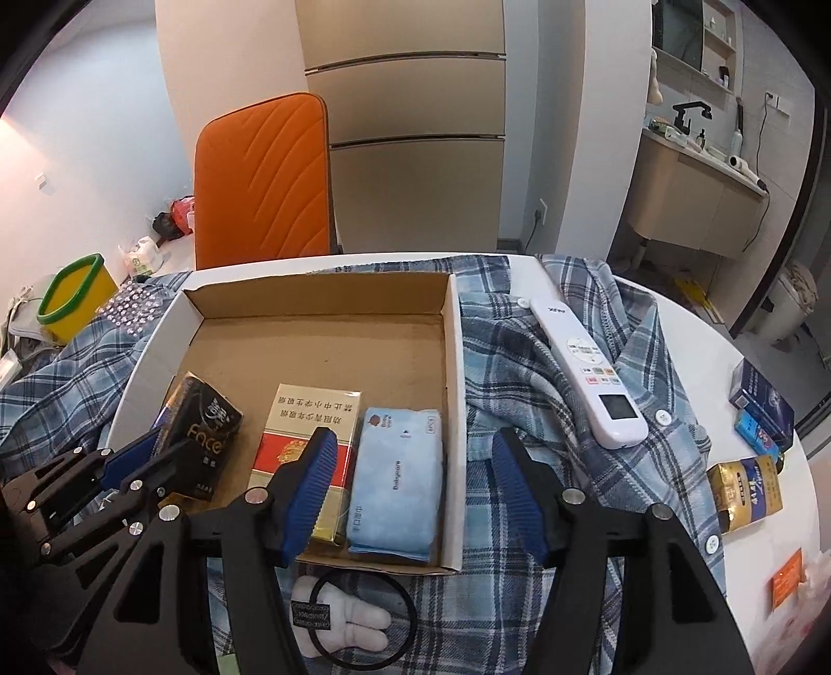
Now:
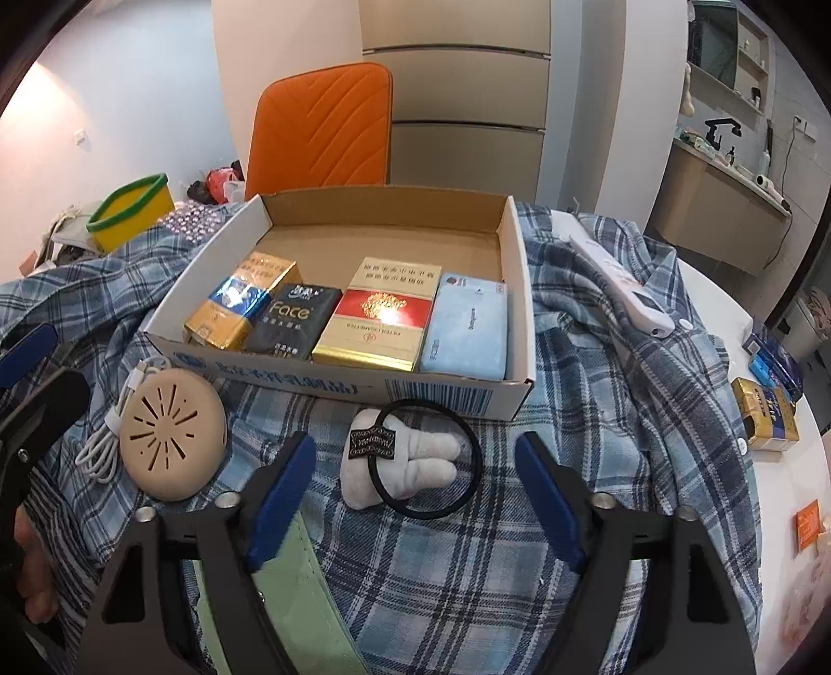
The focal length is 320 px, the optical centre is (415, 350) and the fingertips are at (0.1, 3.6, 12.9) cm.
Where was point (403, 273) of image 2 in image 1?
[318, 408]
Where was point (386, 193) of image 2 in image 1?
[309, 282]
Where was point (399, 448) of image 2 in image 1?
[334, 618]
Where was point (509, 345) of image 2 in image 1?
[441, 499]
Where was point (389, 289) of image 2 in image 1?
[304, 434]
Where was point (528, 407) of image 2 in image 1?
[469, 551]
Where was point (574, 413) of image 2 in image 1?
[519, 553]
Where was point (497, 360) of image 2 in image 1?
[425, 528]
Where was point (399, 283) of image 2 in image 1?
[314, 424]
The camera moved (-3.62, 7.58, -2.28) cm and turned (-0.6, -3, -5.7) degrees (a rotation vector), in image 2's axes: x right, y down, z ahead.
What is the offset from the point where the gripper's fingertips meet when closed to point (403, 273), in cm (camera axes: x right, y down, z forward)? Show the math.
Same point in image 1: (318, 408)
Lens distortion: small
Corrected for the turn = (318, 408) rotated by (0.6, 3, 5.7) degrees = (331, 395)
Shift in y = 395 − 273 = 122 px
Pixels from centre = 395 − 350 = 45 px
Depth = (focal length × move down − pixels from centre × move ahead) / shift = (320 × 7.58 − 45 × (-2.28)) / 122 = (2425.6 − (-102.6)) / 122 = 2528.2 / 122 = 20.7 cm
Right of the camera = (x − centre x) × depth / focal length = (403 − 415) × 20.7 / 320 = -0.8 cm
Down from the camera = (y − centre y) × depth / focal length = (273 − 350) × 20.7 / 320 = -5.0 cm
From the fingertips = (right, down, depth) − fingertips = (-0.8, -5.0, 20.7) − (0.1, 3.6, 12.9) = (-0.9, -8.6, 7.8) cm
Between the fingers? no
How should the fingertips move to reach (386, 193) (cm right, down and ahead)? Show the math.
Same point in image 1: (309, 282)
Lens distortion: too large to triangulate
Estimated depth ≈ 25.2 cm
Right of the camera ≈ -2.5 cm
Down from the camera ≈ -13.6 cm
From the fingertips = (right, down, depth) − fingertips = (-2.5, -13.6, 25.2) − (0.1, 3.6, 12.9) = (-2.6, -17.2, 12.3) cm
Between the fingers? no
